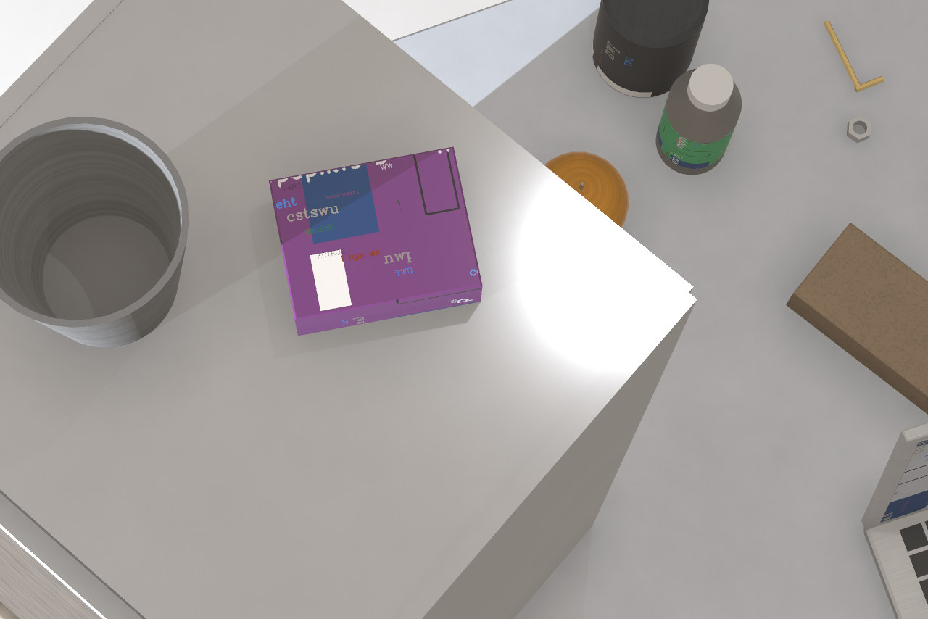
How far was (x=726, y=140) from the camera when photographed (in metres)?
1.625

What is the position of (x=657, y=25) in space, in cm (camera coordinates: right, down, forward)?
(13.4, -19.6, 158.7)

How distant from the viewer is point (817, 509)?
1615 millimetres

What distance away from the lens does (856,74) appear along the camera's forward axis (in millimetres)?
1698

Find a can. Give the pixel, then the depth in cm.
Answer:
(646, 43), 158.6 cm

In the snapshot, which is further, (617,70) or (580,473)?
(617,70)

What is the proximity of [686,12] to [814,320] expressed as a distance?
23.8 cm

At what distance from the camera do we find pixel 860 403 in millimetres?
1635

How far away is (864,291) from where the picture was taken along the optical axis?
5.315 ft

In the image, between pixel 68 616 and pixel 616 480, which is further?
pixel 616 480

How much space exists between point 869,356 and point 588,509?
0.966 feet

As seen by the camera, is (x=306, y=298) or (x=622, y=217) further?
(x=622, y=217)

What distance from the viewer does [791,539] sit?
1.610m

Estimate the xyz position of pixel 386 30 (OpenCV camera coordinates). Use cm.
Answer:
(-8.8, -31.4, 258.0)

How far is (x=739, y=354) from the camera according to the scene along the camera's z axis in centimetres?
164.3

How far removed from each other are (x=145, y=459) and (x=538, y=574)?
524 mm

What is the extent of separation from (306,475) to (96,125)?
0.176 meters

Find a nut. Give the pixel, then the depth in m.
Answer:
[862,123], 1.684 m

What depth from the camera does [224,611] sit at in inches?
38.22
